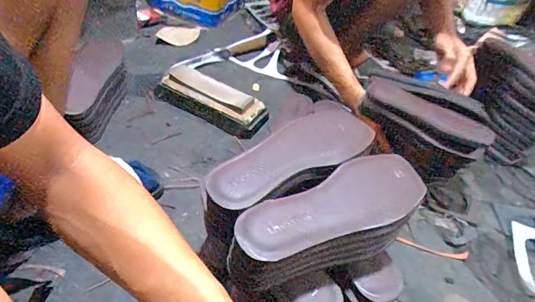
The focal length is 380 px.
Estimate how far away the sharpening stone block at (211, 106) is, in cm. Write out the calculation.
Edges: (163, 76), (262, 126)
Actual span ≈ 25.2 cm
Apparent span = √((262 − 163)² + (126 − 76)²) = 111 px
Distance from the camera = focal length × actual span / apparent span = 380 × 25.2 / 111 = 86.3 cm
